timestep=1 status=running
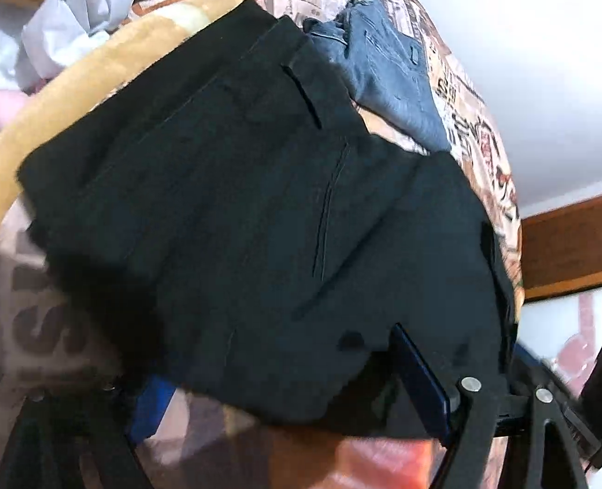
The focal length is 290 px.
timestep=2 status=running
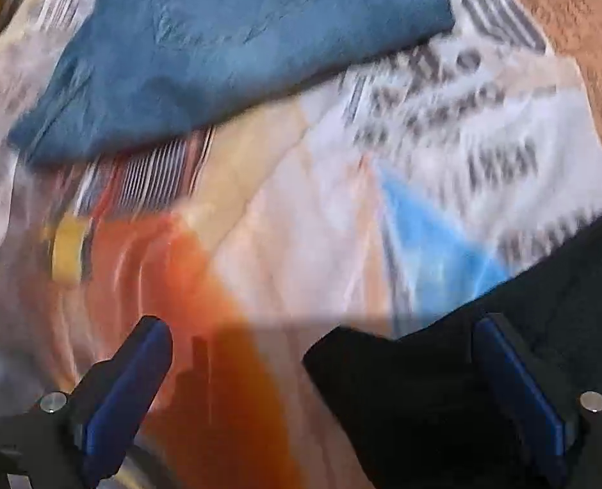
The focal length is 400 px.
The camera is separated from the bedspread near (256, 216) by 0.162 metres.
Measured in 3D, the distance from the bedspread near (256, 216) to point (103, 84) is 0.120 metres.
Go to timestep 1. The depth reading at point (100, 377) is 0.070 metres.
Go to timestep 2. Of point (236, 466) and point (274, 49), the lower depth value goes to point (236, 466).
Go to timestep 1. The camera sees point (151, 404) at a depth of 0.065 metres.
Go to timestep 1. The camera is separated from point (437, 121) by 0.366 metres.
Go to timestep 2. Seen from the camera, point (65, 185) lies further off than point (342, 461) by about 0.066 metres.
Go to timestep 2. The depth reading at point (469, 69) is 0.153 metres.
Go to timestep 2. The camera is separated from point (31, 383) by 0.148 metres.
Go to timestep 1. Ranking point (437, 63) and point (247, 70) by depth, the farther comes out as point (437, 63).
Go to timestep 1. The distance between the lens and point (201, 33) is 0.102 metres.
